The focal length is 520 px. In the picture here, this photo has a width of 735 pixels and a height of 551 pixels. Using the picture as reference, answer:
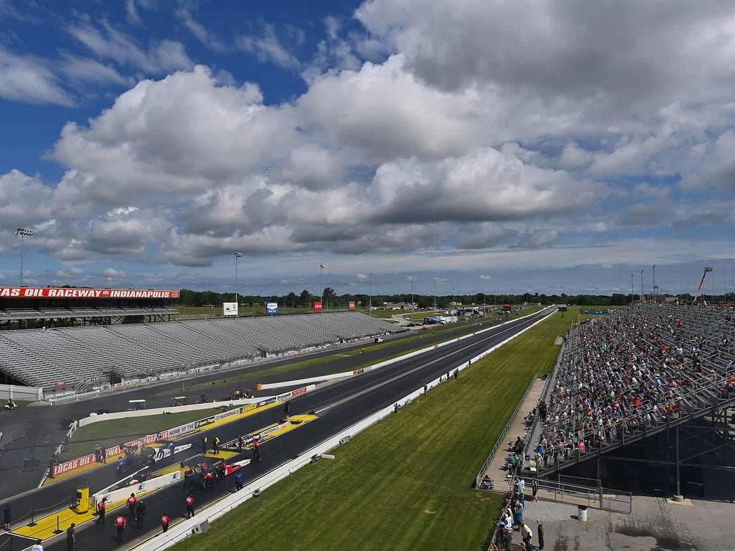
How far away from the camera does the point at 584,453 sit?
25.1 metres

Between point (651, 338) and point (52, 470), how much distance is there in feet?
143

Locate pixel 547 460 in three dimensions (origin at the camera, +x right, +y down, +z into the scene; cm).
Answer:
(884, 915, 2591)

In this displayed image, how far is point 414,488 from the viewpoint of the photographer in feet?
82.9

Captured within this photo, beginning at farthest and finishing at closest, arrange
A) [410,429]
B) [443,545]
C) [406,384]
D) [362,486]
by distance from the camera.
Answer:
1. [406,384]
2. [410,429]
3. [362,486]
4. [443,545]

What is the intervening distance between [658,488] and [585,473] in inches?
132

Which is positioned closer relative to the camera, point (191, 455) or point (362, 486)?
point (362, 486)

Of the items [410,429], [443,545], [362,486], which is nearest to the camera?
[443,545]

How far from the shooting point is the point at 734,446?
30015 mm

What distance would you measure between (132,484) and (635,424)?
2366 centimetres

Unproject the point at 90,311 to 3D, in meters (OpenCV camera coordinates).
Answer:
(-35.19, 4.61, 65.17)

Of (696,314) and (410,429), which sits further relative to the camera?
(696,314)

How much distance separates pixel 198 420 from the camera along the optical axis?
36.7m

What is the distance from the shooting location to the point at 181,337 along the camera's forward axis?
69680 millimetres

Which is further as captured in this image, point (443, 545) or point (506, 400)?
point (506, 400)

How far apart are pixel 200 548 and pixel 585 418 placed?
2090 cm

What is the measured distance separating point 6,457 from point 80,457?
433cm

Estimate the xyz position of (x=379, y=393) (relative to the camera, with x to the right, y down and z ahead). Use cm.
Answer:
(106, 1106, 4870)

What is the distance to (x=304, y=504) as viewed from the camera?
23259mm

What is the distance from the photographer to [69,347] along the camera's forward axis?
177ft

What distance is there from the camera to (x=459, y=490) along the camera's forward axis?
2484 cm

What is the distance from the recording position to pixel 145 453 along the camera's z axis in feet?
93.8

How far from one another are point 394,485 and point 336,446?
6.88 m
